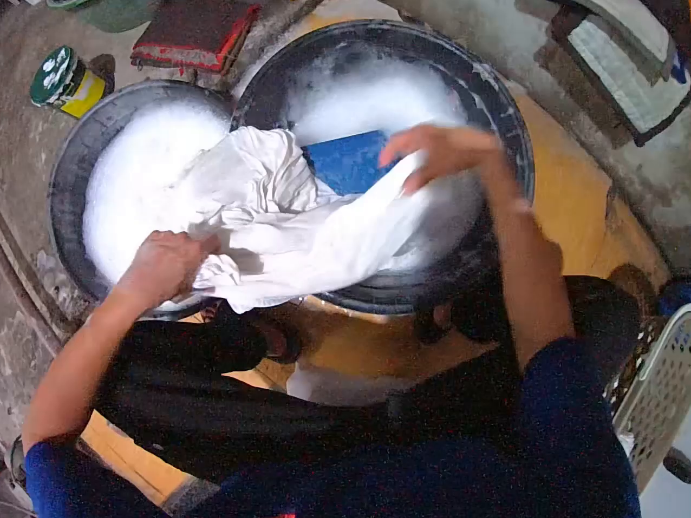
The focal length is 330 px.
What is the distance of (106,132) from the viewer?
573mm

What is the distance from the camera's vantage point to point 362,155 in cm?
60.1

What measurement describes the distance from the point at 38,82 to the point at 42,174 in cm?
31.2

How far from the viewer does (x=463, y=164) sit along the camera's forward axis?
1.135 ft

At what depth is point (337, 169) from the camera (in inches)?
22.23

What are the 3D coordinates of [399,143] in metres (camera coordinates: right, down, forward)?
(0.072, -0.144, 0.400)

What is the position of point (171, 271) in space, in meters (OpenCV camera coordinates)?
(-0.185, 0.015, 0.322)

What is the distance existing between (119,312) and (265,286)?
0.199m

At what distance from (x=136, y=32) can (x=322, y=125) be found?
66.3 cm

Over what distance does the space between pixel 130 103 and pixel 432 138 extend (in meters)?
0.632

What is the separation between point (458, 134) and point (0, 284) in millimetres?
1206

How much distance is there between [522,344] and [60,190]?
88.7 cm

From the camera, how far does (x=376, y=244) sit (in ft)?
1.479

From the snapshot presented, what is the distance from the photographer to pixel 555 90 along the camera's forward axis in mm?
662

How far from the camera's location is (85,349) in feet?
0.806

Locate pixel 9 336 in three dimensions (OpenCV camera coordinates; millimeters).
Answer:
(-1148, 297, 681)

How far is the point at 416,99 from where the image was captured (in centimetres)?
62.1

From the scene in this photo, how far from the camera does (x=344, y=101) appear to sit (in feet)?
2.092
